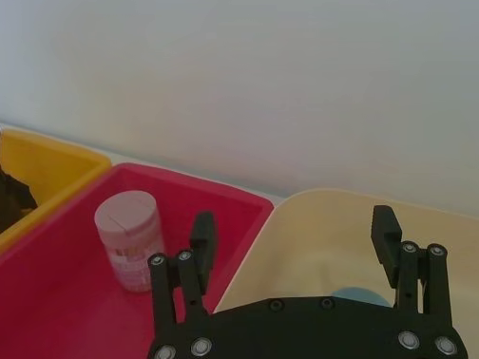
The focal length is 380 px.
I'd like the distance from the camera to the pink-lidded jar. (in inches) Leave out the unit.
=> 11.6
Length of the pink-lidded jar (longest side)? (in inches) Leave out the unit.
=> 3.5
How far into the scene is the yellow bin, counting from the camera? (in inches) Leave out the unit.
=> 16.7
